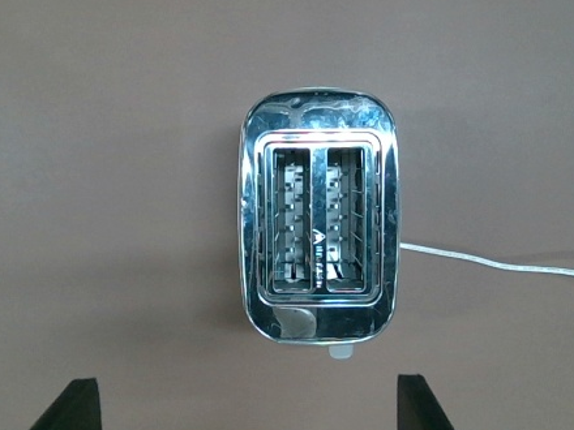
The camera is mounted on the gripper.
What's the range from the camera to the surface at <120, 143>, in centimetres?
66.4 cm
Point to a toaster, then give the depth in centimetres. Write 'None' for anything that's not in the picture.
<318, 216>, 48.9 cm
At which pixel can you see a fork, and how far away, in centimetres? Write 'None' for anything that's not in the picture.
None
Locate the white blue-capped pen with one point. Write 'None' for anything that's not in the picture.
None
